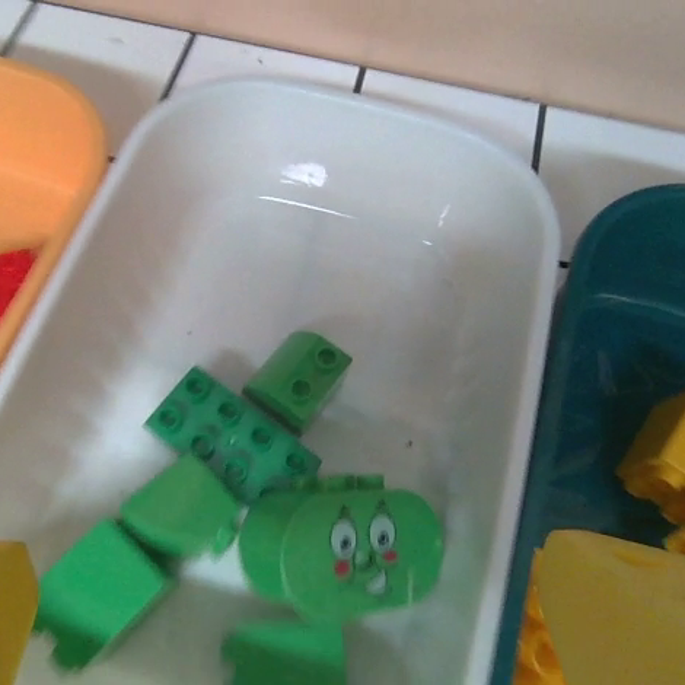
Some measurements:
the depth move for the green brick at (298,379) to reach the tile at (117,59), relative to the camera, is farther
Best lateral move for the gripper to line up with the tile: left.
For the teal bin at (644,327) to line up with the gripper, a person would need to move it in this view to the left.
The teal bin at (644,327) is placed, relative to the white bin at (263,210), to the right in this shot.
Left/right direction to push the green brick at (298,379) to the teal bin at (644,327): right.
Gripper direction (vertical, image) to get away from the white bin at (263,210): down.
